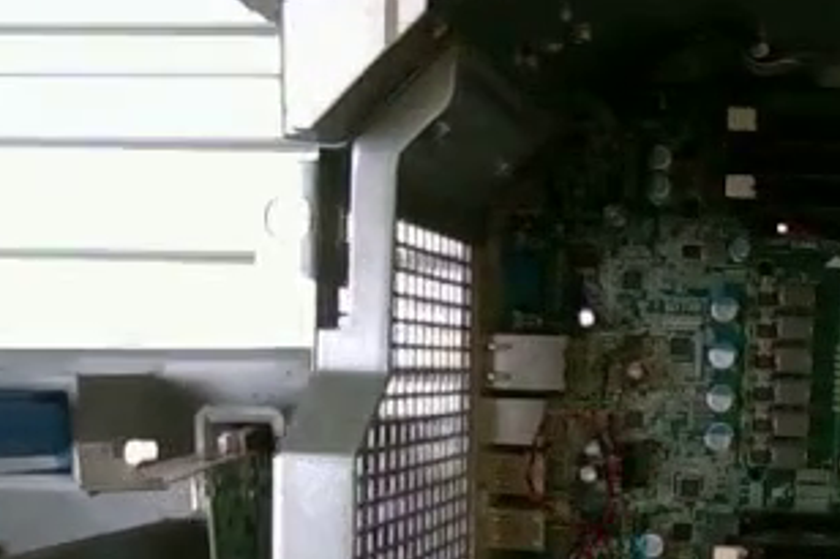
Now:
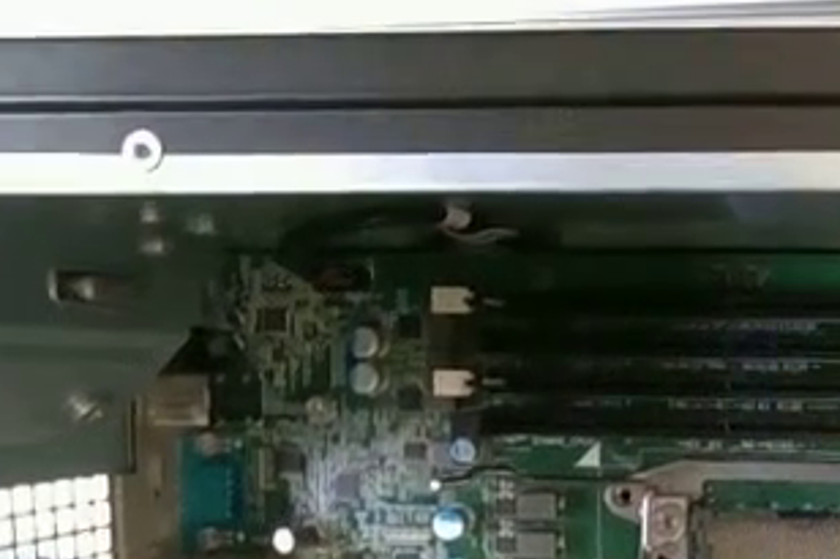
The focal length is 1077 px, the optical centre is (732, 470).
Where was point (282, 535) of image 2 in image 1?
[585, 314]
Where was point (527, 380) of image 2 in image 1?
[793, 191]
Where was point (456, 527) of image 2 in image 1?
[731, 311]
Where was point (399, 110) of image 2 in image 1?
out of view
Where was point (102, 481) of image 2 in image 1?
[464, 248]
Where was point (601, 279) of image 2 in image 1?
out of view
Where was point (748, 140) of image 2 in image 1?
out of view
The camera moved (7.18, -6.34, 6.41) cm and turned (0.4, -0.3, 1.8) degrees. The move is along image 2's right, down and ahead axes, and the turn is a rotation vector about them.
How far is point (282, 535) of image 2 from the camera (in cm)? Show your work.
Match in image 1: (585, 314)
Lens distortion: small
With the camera's turn undone = (585, 314) rotated by (-0.4, 0.3, -1.8) degrees = (586, 326)
Shift in x = 586 − 282 = 304 px
Pixels from centre = 586 − 732 = -146 px
Depth = (focal length × move right − pixels from centre × move ahead) ÷ shift = (1077 × 7.18 − (-146) × 6.41) ÷ 304 = (7732.86 − (-935.86)) ÷ 304 = 8668.72 ÷ 304 = 28.5 cm
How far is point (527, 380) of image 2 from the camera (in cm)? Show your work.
Match in image 1: (793, 191)
Lens distortion: small
With the camera's turn undone = (793, 191) rotated by (-0.4, 0.3, -1.8) degrees = (790, 197)
Shift in x = 790 − 527 = 263 px
Pixels from centre = 790 − 732 = 58 px
Depth = (focal length × move right − pixels from centre × move ahead) ÷ shift = (1077 × 7.18 − 58 × 6.41) ÷ 263 = (7732.86 − 371.78) ÷ 263 = 7361.08 ÷ 263 = 28.0 cm
